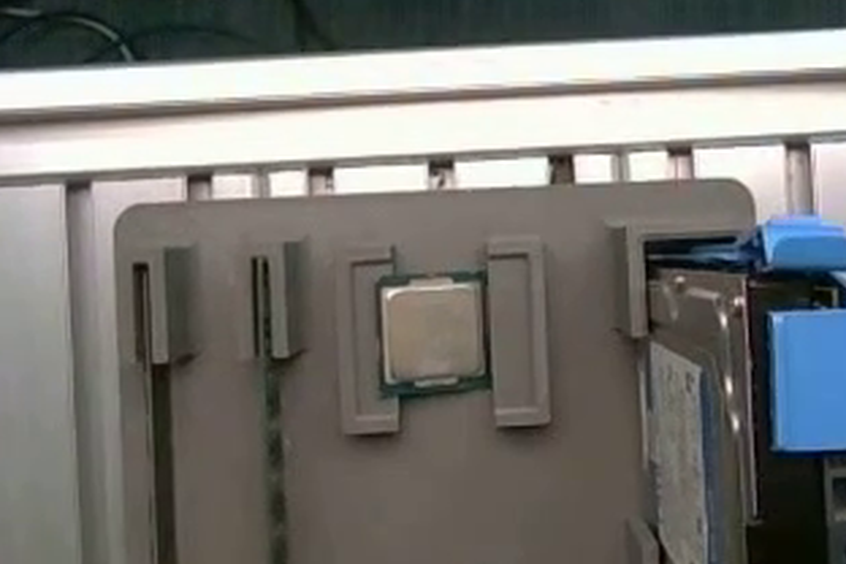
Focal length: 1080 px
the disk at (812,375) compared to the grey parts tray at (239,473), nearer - the disk
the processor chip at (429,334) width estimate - 0.032 m
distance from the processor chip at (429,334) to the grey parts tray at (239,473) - 0.077 m
